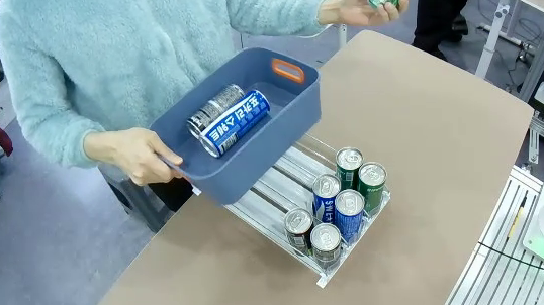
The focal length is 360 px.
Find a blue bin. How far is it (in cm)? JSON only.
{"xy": [288, 82], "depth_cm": 69.0}
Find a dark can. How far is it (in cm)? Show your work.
Location: (371, 176)
Edge pixels: (358, 187), (382, 188)
Size in the image = √((382 - 358)² + (188 - 187)²) = 24 px
Physical size ≈ 4.5 cm
Depth = focal length · physical size / size in the image = 360 · 4.5 / 24 = 67.5 cm
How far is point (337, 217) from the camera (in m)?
0.659
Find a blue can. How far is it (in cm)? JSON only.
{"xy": [250, 110], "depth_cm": 62.7}
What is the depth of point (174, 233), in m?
0.773
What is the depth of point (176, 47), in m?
0.663
